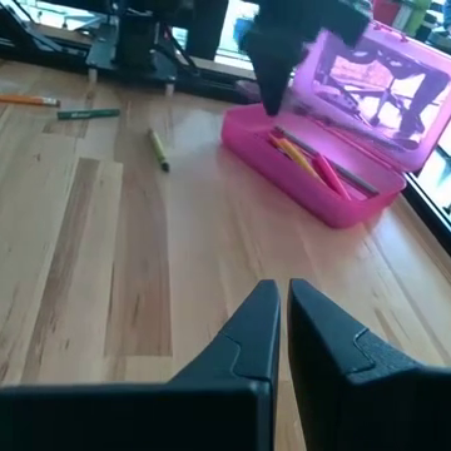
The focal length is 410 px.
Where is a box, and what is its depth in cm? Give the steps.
Location: (378, 92)
Opposite edges: (284, 190), (403, 35)
Size in the image = √((403 - 284)² + (190 - 35)²) = 195 px
Actual size ≈ 21.3 cm
Distance from the camera = focal length × actual size / size in the image = 410 × 21.3 / 195 = 44.8 cm
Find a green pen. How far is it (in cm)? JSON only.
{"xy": [112, 112], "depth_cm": 50.0}
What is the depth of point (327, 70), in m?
0.513
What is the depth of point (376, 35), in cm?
45.9
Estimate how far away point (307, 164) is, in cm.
48.3
